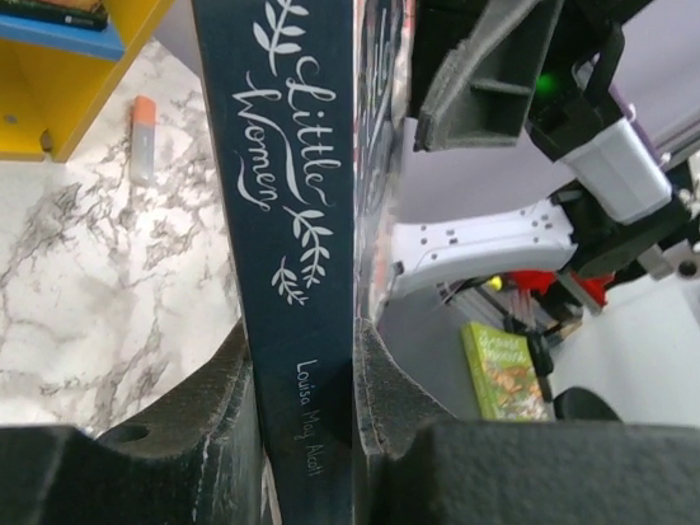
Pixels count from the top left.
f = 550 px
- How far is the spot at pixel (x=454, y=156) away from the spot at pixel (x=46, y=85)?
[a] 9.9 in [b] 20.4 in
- [b] 20.4 in
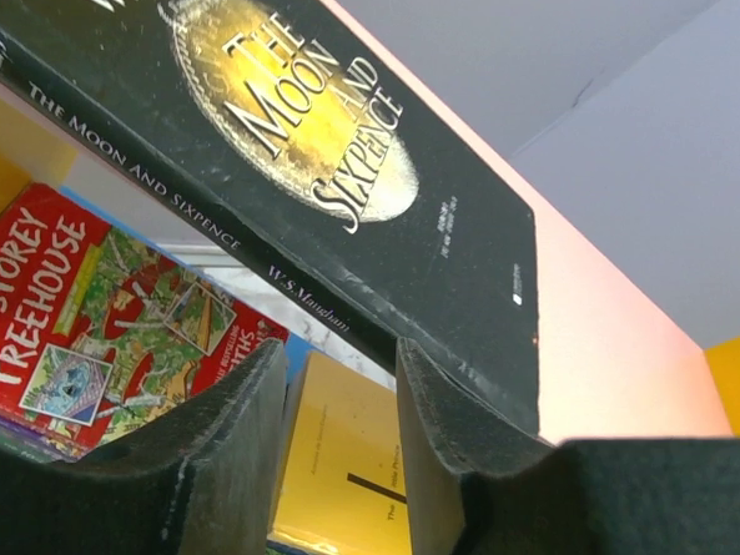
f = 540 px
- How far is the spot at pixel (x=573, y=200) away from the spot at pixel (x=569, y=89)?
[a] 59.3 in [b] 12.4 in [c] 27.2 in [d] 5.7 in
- [d] 5.7 in
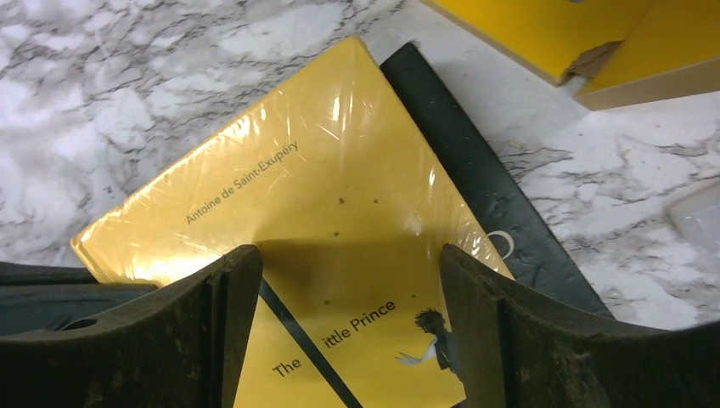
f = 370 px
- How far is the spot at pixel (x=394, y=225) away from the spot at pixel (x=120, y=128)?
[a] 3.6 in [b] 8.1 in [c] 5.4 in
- [b] 8.1 in
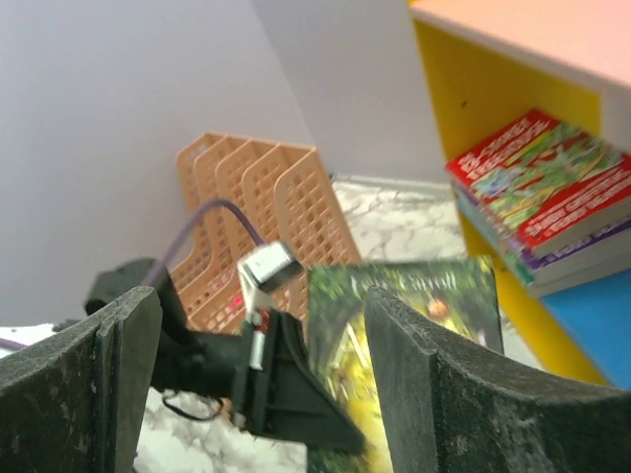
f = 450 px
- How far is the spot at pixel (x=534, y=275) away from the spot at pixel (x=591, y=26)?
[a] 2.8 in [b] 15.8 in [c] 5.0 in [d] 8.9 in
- [d] 8.9 in
